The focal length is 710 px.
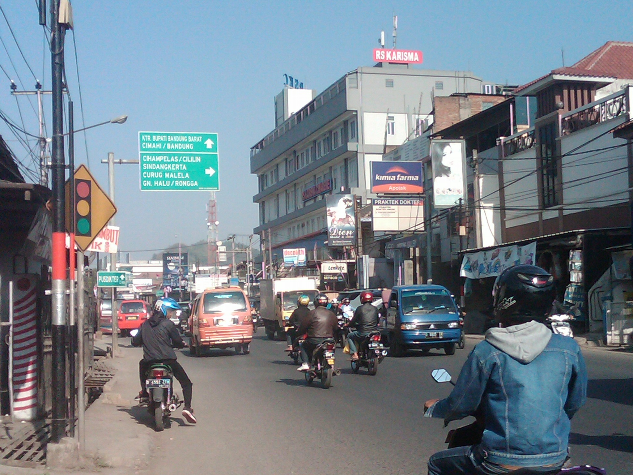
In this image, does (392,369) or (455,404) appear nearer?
(455,404)

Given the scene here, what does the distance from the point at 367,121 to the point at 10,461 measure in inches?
2173

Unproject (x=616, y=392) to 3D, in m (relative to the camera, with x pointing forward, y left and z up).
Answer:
(11.20, -4.74, -2.46)

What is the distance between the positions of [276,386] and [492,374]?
11.4 metres

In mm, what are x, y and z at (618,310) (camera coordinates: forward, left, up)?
(20188, -8621, -2066)

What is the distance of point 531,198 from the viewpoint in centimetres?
3155

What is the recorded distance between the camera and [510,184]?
32.9 meters

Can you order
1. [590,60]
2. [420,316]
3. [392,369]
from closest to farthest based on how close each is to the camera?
[392,369]
[420,316]
[590,60]

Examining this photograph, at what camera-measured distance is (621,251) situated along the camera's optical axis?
21281mm

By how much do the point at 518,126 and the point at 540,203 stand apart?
16.2 feet

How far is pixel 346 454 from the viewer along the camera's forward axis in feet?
25.8

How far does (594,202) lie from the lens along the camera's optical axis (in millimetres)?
26422

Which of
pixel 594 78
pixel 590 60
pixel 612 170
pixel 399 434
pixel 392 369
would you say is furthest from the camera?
pixel 590 60

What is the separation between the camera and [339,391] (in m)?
13.0

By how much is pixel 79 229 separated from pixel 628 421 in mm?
6989

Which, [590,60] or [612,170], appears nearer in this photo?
[612,170]

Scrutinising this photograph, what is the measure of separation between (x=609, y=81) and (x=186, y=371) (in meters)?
22.9

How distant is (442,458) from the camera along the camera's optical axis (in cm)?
342

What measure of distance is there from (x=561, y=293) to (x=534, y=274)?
23697 millimetres

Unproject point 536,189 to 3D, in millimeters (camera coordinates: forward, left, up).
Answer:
(31078, -9651, 2109)

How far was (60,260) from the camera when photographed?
734cm

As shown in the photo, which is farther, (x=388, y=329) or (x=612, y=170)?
(x=612, y=170)

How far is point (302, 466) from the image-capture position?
7.46 meters
